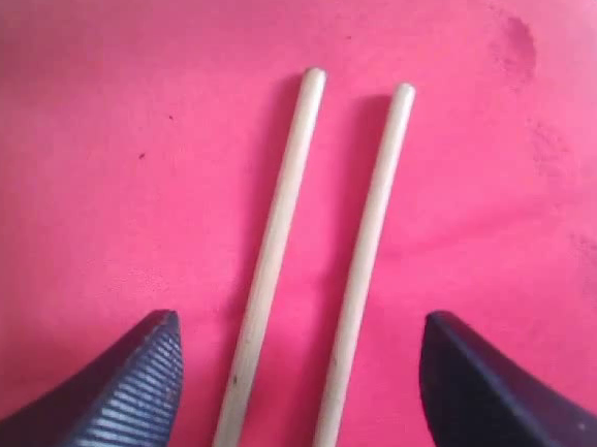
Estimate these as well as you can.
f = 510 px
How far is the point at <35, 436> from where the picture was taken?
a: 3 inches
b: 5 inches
a
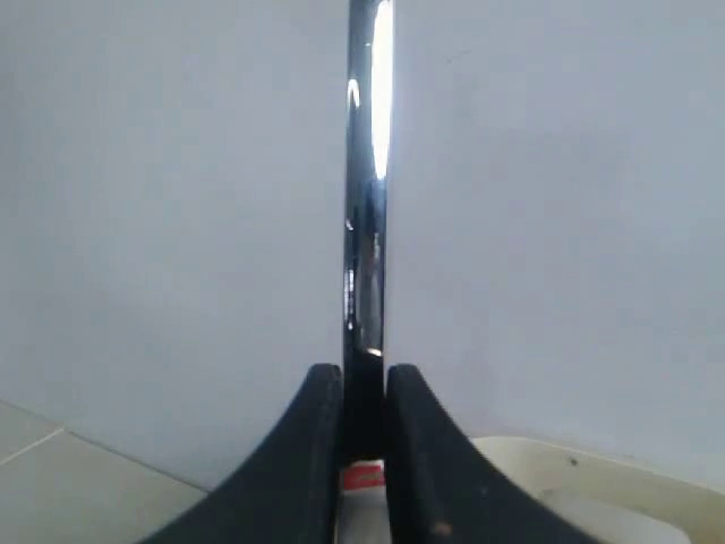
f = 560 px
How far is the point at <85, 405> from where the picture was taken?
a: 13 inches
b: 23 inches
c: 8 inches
b
